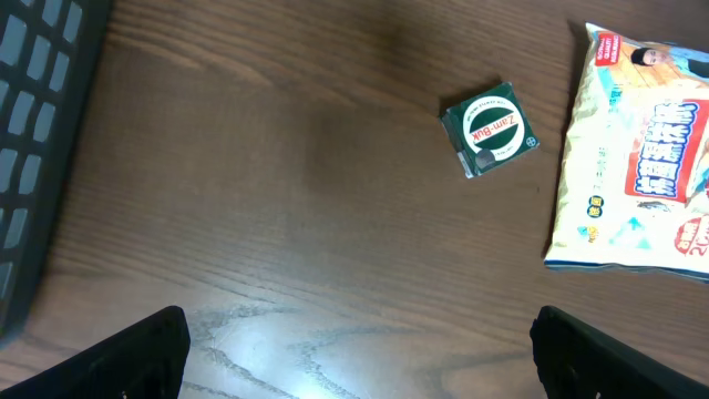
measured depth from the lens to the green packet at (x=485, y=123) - 31 cm
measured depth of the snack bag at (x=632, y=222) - 31 cm
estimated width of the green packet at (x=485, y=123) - 7 cm
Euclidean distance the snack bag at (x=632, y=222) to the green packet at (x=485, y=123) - 16 cm
